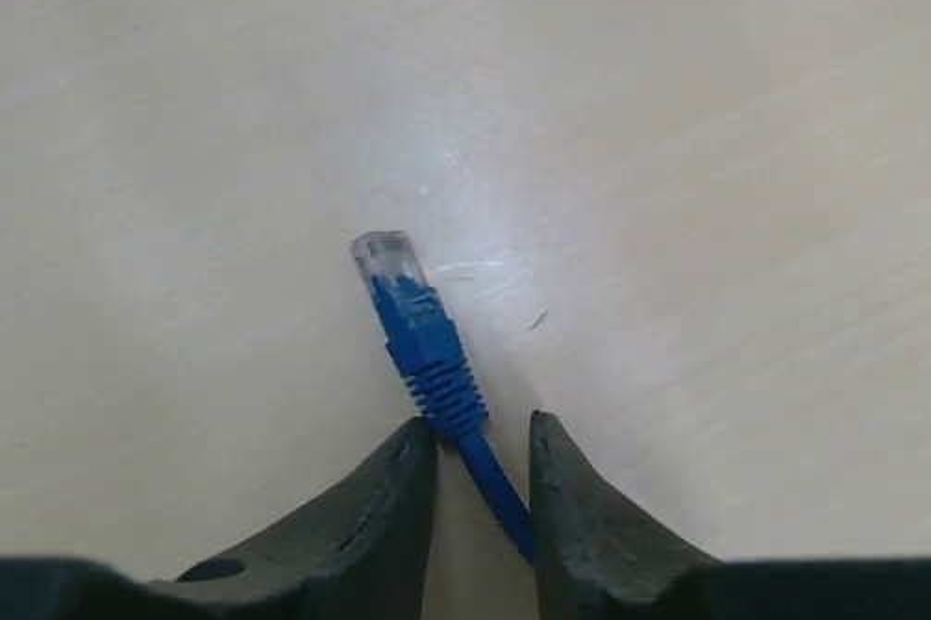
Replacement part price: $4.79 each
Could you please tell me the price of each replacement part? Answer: $4.79
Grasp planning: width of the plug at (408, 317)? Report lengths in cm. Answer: Just about 1.3 centimetres.
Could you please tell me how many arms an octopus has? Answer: An octopus has eight arms.
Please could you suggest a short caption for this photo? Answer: Blue network cable between gripper jaws
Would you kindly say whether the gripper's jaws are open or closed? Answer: Open
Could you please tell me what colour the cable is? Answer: Blue
